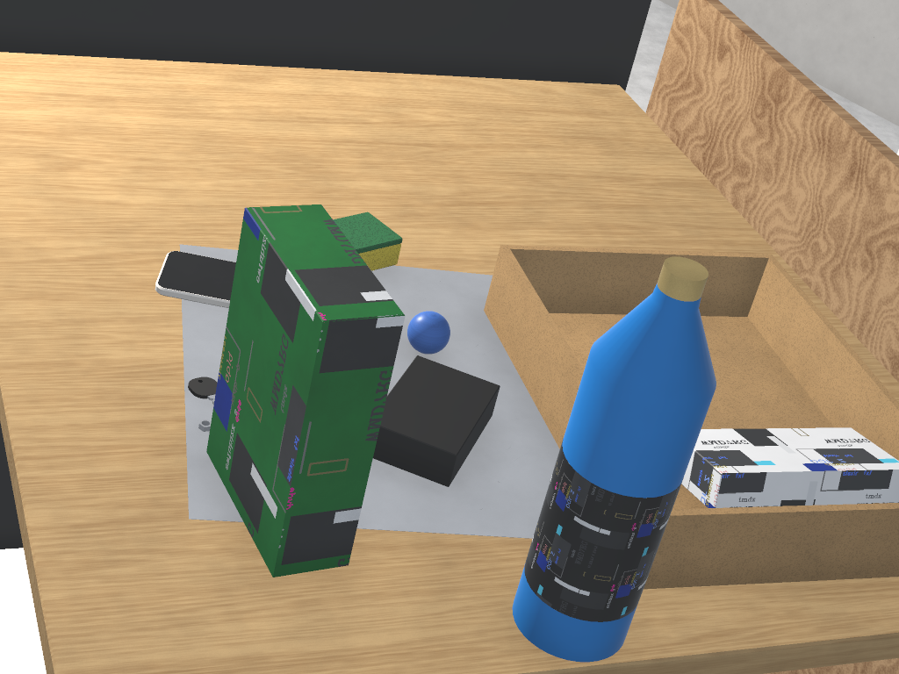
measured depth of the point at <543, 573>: 3.7 ft
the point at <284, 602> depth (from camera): 3.7 ft
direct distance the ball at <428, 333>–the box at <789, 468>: 1.1 ft
